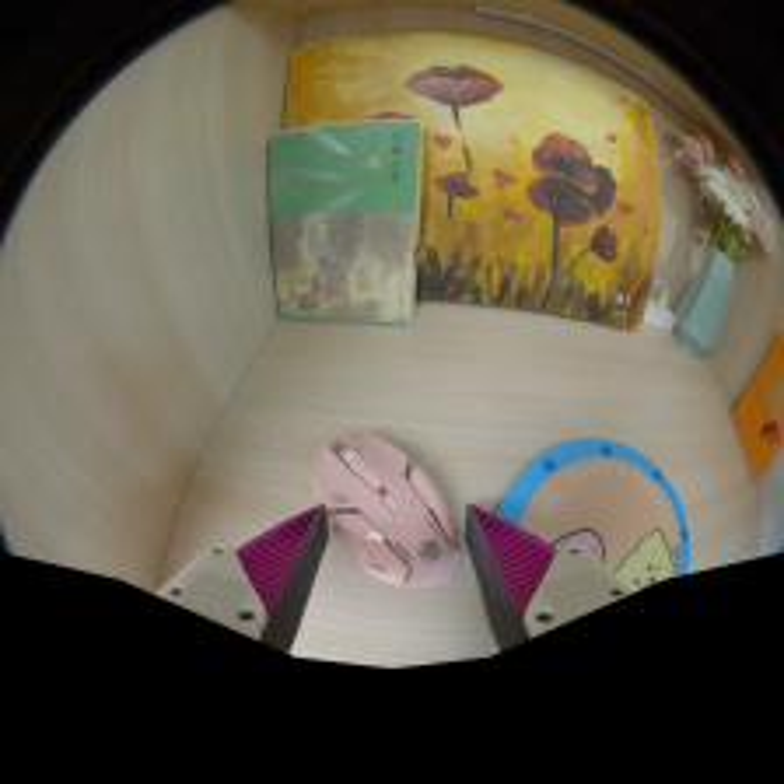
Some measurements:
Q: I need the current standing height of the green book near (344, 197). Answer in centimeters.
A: 22
